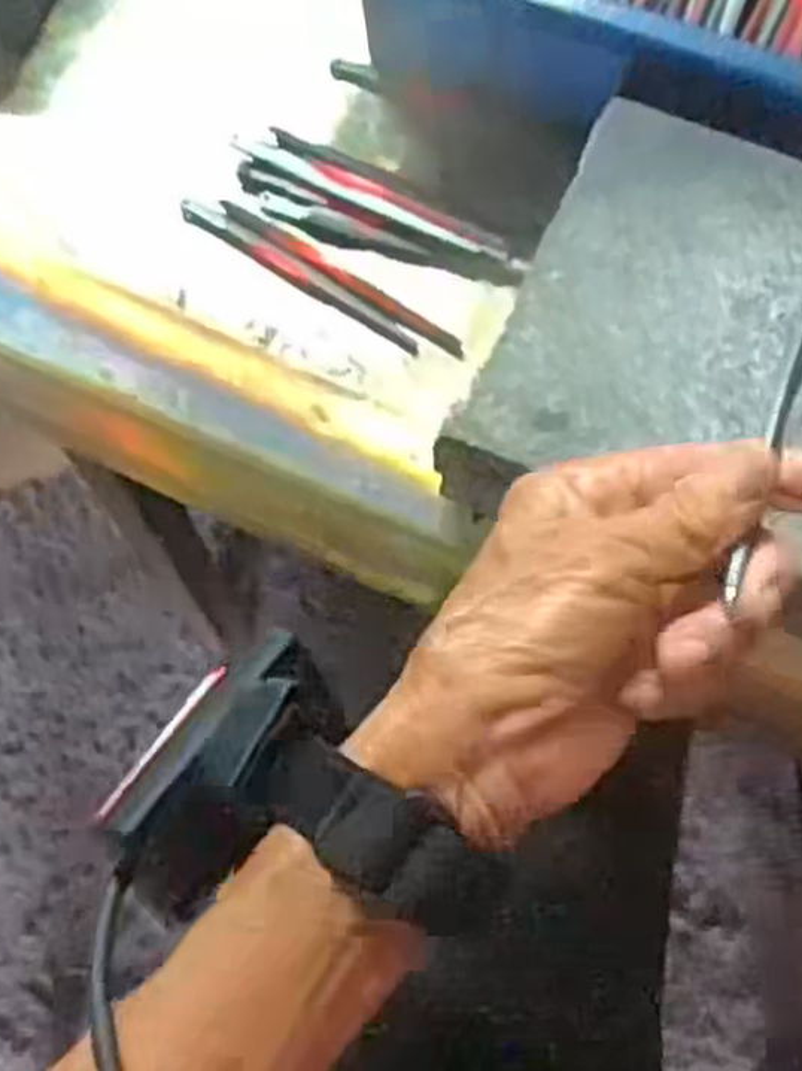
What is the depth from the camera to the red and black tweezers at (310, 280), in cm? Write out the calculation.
Edges: (198, 202), (455, 358)
Physical span across the line of sight ~ 10.8 cm
Span in the image = sqrt((455 - 198)**2 + (358 - 202)**2) = 301 px
Focal length ~ 1170 px
Depth = focal length * physical span / span in the image = 1170 * 10.8 / 301 = 42.0 cm
